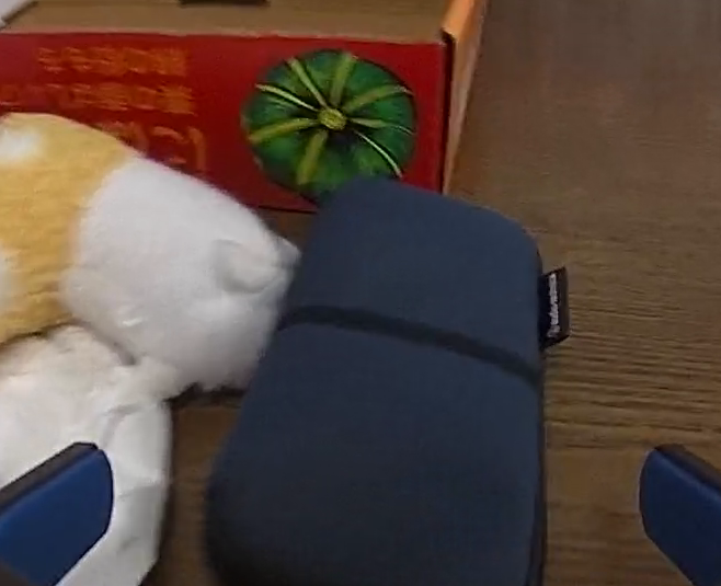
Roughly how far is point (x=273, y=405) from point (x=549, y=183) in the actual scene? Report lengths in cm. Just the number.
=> 17.8
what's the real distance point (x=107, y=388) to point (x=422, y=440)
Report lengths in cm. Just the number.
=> 8.6
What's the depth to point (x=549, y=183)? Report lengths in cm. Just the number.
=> 31.1
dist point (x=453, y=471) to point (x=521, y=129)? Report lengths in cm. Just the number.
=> 21.6
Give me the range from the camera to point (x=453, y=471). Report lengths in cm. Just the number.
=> 16.8
